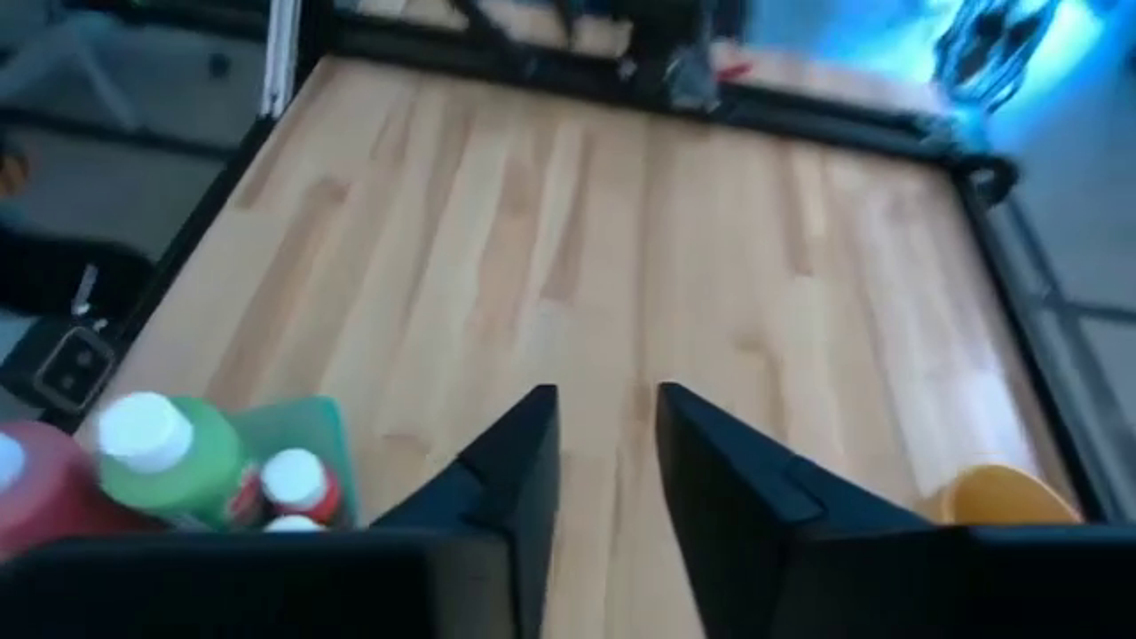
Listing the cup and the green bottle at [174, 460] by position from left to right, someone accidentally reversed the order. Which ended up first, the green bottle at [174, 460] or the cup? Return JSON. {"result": "the cup"}
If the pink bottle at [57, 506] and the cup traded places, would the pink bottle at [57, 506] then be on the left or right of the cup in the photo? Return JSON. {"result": "right"}
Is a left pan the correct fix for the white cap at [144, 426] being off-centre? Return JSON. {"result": "yes"}
